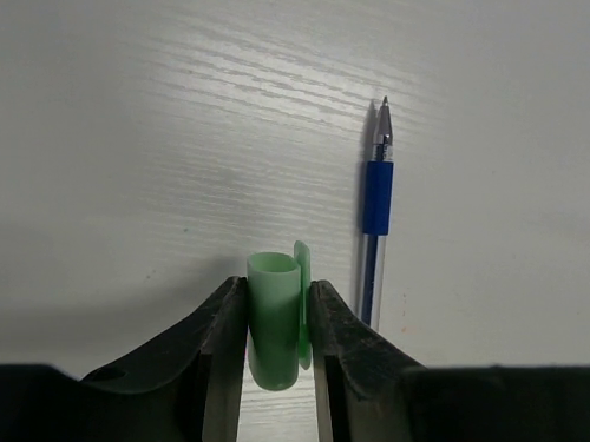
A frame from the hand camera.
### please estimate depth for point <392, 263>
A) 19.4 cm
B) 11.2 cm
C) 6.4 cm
A) 19.4 cm

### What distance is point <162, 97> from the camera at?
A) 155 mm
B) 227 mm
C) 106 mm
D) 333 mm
A) 155 mm

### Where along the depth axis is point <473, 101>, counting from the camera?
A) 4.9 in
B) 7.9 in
B) 7.9 in

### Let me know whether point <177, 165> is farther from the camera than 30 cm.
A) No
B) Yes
A) No

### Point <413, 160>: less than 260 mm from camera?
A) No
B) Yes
B) Yes

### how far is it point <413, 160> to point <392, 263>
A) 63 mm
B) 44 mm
B) 44 mm

